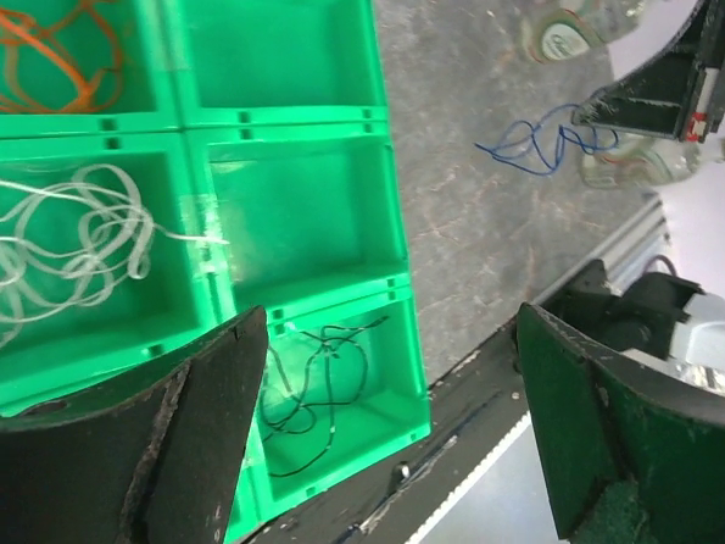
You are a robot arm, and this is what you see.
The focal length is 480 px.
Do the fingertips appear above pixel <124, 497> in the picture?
Yes

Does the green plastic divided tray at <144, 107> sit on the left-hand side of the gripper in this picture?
Yes

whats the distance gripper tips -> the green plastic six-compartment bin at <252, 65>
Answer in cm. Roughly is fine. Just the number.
29

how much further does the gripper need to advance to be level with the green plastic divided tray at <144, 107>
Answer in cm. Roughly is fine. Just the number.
16

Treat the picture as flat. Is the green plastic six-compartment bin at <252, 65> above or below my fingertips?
Above

